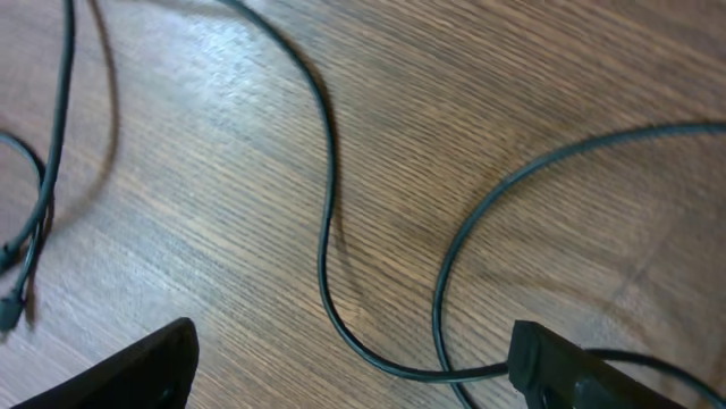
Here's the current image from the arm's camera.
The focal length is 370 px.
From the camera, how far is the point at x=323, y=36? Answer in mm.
139 millimeters

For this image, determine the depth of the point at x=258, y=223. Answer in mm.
153 millimeters

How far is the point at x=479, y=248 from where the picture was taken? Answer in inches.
5.3 inches

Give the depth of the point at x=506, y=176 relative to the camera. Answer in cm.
13.1 centimeters

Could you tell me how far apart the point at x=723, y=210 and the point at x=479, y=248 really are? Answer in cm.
7.8 centimeters

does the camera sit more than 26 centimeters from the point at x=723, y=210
no

